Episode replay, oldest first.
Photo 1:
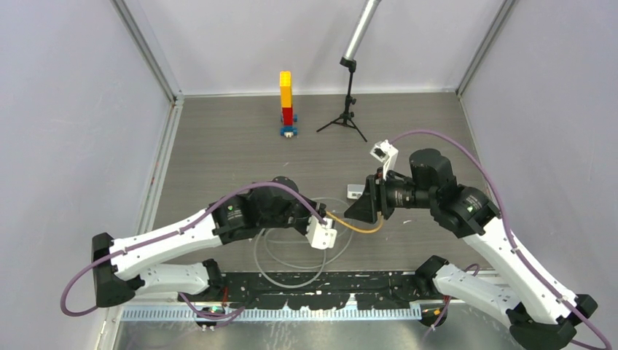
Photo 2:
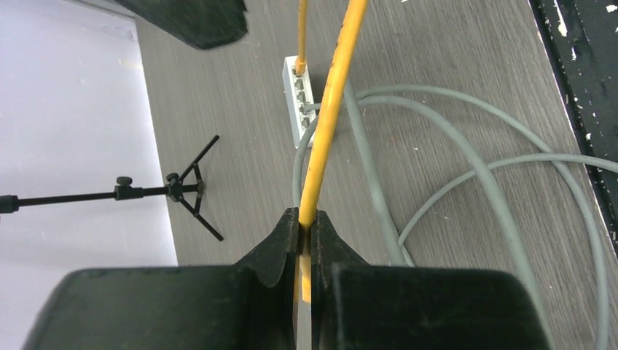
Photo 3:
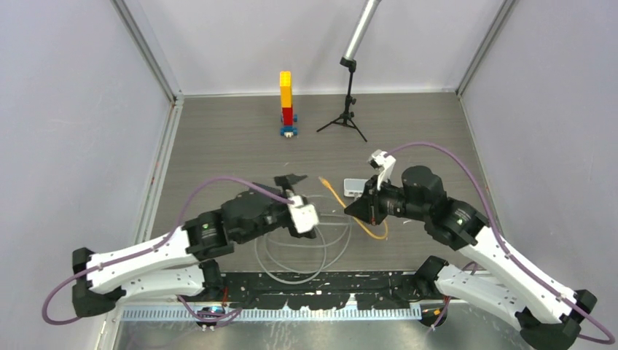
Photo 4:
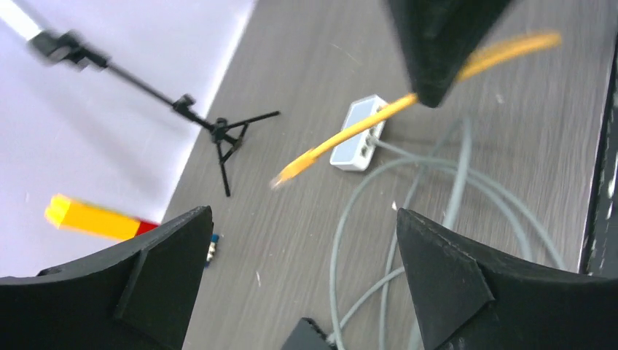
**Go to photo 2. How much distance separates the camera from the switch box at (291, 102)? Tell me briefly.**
41.4 cm.

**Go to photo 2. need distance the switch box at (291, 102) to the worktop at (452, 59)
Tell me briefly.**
I'd say 19.6 cm.

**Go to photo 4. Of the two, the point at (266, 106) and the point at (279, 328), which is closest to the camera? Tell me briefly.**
The point at (279, 328), it seems.

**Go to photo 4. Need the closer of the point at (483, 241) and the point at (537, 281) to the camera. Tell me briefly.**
The point at (537, 281) is nearer the lens.

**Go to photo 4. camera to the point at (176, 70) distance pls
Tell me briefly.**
70.7 cm or so.

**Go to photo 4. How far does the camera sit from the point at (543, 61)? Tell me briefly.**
Close to 37.6 cm.

